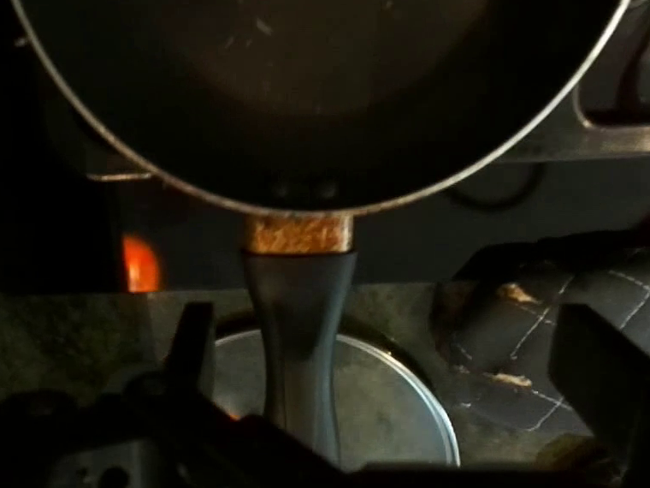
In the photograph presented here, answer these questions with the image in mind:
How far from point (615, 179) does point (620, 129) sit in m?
0.037

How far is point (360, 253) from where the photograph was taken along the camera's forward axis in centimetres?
32.4

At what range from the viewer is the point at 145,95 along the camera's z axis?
0.227 m

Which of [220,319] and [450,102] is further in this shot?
[220,319]

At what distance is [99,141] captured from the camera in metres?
0.278

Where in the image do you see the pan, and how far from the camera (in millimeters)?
(310, 51), 242 millimeters

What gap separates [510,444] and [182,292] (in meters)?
0.202

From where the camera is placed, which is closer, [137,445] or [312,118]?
[137,445]

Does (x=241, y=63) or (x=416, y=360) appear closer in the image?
(x=241, y=63)

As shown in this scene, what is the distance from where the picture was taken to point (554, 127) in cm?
28.1

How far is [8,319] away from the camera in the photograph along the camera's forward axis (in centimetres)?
33.4

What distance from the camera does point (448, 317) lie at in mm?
341

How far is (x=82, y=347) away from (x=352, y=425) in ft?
0.522

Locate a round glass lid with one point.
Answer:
(394, 404)

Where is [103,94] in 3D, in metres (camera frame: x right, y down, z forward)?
(-0.077, -0.052, 0.212)

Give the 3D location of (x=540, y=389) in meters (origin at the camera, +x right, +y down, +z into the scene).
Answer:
(0.104, 0.071, 0.316)

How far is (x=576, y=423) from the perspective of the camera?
32.9 cm

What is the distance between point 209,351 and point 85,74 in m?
0.123

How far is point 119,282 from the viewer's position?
1.067 ft
